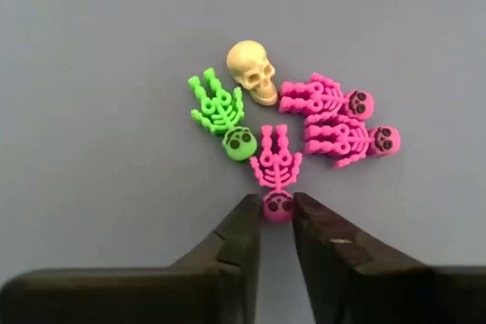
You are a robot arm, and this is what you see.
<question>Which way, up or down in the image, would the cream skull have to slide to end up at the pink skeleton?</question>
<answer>Down.</answer>
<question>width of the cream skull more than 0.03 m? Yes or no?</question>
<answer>No.</answer>
